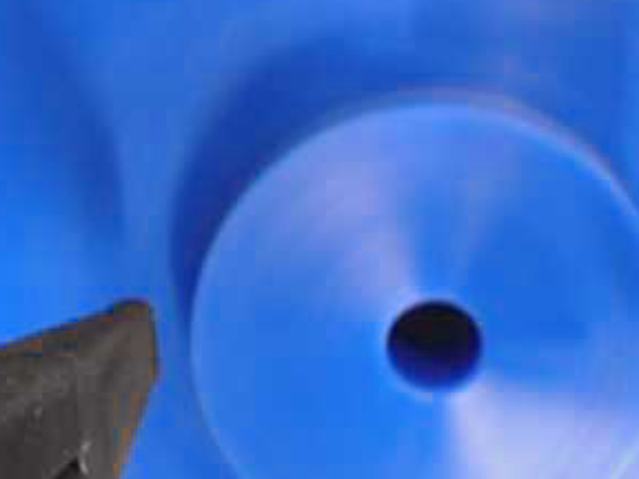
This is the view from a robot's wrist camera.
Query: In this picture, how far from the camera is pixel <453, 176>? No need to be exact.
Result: 17 cm
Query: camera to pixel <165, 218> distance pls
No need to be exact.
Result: 18 cm
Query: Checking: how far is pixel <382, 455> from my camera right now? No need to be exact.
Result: 18 cm
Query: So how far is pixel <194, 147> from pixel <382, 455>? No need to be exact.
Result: 5 cm
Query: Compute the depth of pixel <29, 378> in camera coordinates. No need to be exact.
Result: 13 cm
